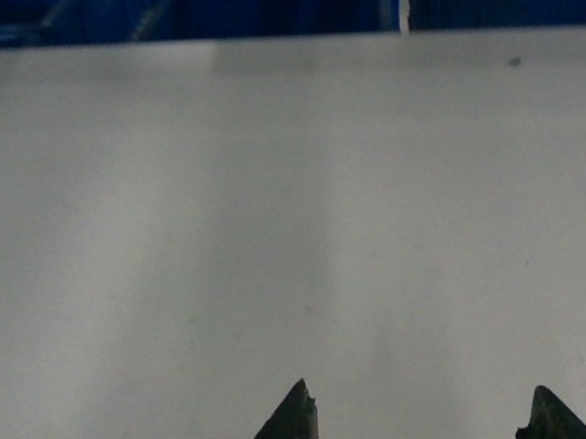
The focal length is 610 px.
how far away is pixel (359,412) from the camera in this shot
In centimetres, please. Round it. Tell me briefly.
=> The z-distance from the camera to pixel (359,412) is 21 cm.
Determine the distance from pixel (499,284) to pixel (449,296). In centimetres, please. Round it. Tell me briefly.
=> From pixel (499,284) to pixel (449,296) it is 2 cm.
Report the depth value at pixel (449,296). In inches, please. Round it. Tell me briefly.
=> From the viewpoint of this photo, pixel (449,296) is 9 in away.
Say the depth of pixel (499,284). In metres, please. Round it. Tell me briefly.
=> From the viewpoint of this photo, pixel (499,284) is 0.24 m away.
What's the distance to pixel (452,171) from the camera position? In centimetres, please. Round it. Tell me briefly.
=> In this image, the depth of pixel (452,171) is roughly 29 cm.
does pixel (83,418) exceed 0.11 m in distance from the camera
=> Yes
